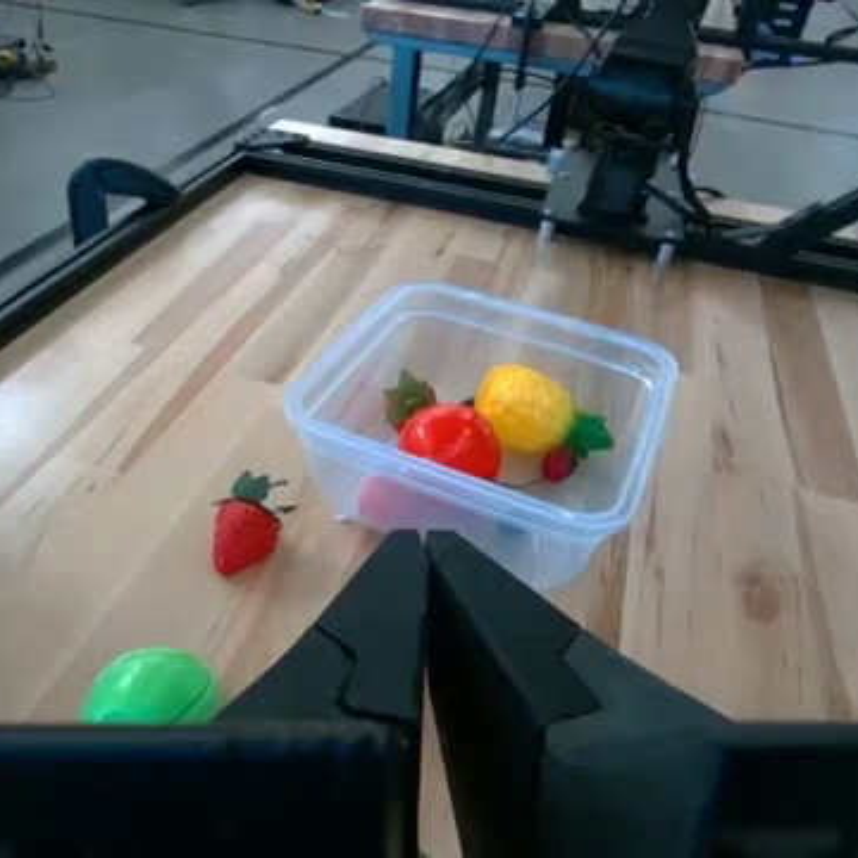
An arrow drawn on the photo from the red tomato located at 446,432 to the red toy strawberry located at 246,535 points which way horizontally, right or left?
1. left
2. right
1

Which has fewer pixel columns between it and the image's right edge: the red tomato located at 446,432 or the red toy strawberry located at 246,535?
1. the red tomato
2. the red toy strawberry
1

